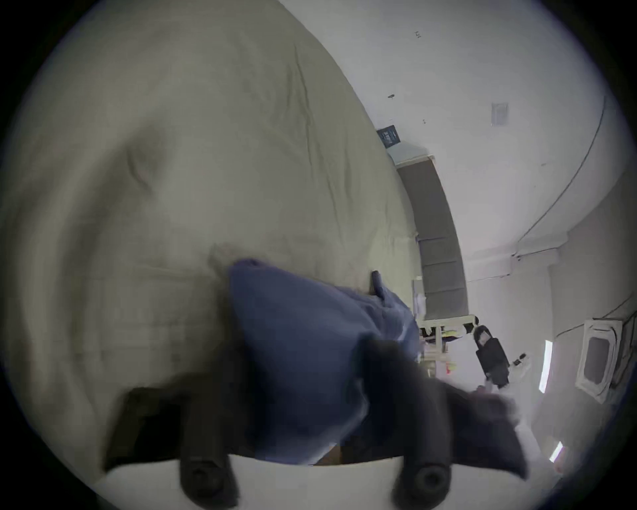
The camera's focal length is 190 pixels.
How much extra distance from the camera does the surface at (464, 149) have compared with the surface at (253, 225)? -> 939 millimetres.
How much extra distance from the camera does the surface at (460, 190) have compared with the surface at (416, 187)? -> 411 millimetres.
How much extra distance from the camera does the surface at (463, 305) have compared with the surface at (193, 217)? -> 786 millimetres.
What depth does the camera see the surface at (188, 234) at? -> 80 millimetres.
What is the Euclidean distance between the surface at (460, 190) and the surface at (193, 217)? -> 2282 millimetres.
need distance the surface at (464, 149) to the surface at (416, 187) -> 625 millimetres.
